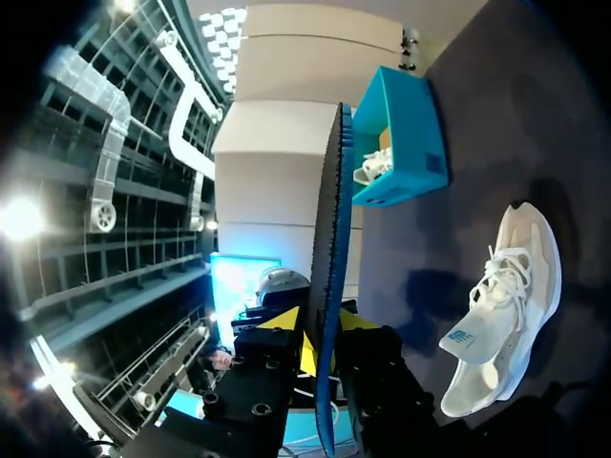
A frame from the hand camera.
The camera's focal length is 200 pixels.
Prompt: How far back from the lens is the spot at pixel (432, 254)? Spell it out.
Response: forty centimetres

Prompt: How far is the spot at pixel (432, 254) to the spot at pixel (331, 95)? Spell it out.
Response: two hundred two centimetres

Prompt: How far is the spot at pixel (307, 95) from me, looking through this camera? Spell it out.
Response: one hundred seventy-three centimetres

Prompt: Which has the larger distance to the camera, the spot at pixel (402, 323) or the spot at pixel (331, 95)?
Response: the spot at pixel (331, 95)

Prompt: What's the distance to the spot at pixel (321, 109) from the camera position? Spell it out.
Response: one hundred seventy-six centimetres

Prompt: please estimate depth for the spot at pixel (222, 229)
Spell it out.
Response: one hundred eighty-seven centimetres

Prompt: i need the depth for the spot at pixel (277, 179)
Spell it out.
Response: one hundred seventy-one centimetres

